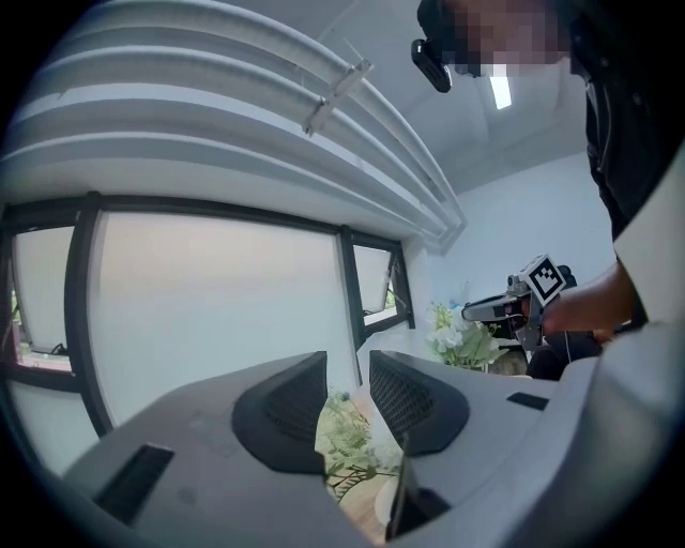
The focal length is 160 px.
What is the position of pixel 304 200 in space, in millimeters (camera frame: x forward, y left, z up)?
(862, 229, 418)

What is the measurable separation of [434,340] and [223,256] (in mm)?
969

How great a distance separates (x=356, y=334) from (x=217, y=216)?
1201mm

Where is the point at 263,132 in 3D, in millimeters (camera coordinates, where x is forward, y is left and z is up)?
(538, 360, 633)

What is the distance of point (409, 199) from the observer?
1.396m

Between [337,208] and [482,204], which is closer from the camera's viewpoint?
[337,208]

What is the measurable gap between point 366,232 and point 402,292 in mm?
816

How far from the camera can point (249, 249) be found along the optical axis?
2.775ft

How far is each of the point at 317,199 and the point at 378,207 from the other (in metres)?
0.530

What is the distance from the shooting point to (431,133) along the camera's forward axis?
169.8 cm

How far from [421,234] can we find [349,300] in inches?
47.14

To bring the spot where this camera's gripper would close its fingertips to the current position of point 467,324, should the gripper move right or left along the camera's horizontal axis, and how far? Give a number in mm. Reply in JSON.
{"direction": "right", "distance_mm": 222}

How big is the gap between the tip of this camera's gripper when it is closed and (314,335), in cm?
101.1

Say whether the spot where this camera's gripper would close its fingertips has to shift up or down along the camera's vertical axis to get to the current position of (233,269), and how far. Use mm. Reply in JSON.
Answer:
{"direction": "up", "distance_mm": 78}

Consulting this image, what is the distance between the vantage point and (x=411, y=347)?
83.1 cm

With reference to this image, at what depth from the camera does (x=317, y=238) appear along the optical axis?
118.7 cm

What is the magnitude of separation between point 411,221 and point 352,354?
1.447m

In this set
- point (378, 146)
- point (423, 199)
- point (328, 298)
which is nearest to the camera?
point (378, 146)

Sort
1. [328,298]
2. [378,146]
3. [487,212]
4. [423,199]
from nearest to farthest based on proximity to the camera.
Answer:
[378,146]
[328,298]
[423,199]
[487,212]

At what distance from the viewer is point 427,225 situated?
6.258 feet

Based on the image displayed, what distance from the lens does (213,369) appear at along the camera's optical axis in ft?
2.001

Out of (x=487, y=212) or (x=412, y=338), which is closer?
(x=412, y=338)

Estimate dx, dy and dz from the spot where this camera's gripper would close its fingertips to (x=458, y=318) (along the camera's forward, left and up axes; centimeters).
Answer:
(15.4, -20.8, -3.1)

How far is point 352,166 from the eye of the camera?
2.912ft

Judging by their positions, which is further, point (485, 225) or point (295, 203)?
point (485, 225)

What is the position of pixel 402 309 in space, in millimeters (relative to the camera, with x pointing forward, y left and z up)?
(1772, -668, -415)

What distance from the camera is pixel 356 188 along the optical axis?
105.4 cm
